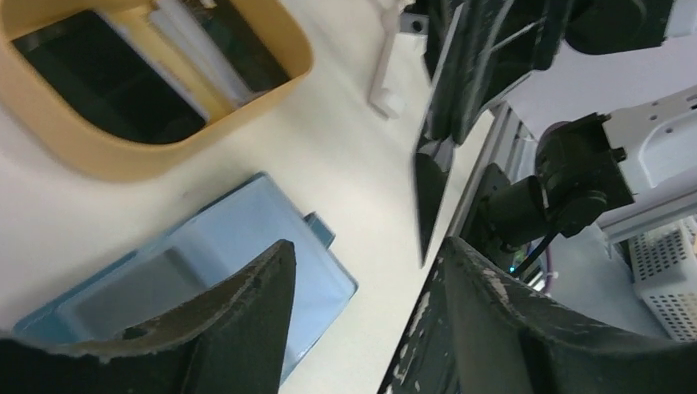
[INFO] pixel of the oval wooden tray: (95,158)
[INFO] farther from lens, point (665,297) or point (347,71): point (665,297)
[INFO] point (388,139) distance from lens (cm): 41.8
